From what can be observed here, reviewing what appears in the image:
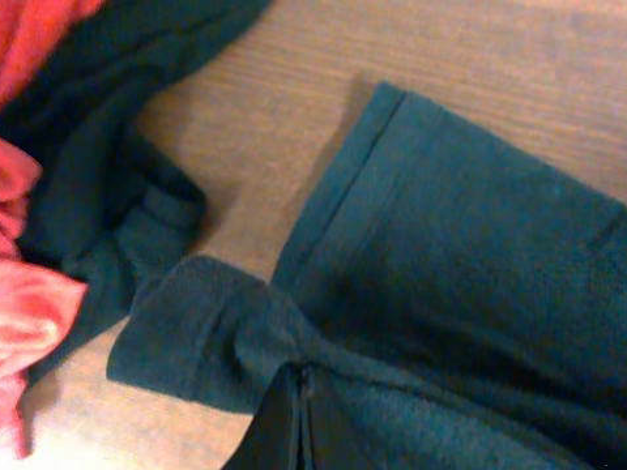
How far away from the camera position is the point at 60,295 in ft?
0.716

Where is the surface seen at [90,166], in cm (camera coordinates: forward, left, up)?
(22.3, 11.9, 3.7)

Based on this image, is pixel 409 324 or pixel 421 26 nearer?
pixel 409 324

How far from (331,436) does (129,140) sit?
21.9 centimetres

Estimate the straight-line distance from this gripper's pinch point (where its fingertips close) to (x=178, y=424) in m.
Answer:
0.159

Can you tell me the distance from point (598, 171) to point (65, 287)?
30.6 cm

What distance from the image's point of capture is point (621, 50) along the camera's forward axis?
0.877ft

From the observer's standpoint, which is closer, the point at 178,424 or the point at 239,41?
the point at 178,424

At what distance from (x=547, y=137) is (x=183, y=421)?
0.264m

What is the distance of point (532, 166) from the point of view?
24.5cm

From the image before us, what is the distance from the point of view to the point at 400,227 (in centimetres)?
24.2

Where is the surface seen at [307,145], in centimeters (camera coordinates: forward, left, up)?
(25.7, 0.4, 5.4)

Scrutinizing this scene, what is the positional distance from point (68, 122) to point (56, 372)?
0.457 ft

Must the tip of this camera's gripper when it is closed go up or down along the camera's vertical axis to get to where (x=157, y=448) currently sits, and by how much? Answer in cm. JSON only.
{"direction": "down", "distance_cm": 7.8}

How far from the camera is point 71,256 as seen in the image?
22.1 cm

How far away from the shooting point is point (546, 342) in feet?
0.737

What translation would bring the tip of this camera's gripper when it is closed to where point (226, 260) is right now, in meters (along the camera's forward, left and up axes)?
(0.147, 0.047, 0.019)

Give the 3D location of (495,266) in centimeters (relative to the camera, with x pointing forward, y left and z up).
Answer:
(23.5, -10.0, -1.8)

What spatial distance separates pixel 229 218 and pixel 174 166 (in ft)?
0.152

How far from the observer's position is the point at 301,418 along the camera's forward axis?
0.236ft

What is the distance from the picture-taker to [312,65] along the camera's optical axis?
0.883ft

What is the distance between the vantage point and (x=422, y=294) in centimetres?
23.4

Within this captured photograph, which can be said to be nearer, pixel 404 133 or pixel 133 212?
pixel 133 212

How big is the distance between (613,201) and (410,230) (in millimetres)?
114

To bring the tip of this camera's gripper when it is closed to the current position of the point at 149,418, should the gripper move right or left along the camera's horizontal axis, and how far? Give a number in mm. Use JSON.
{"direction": "left", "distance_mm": 85}
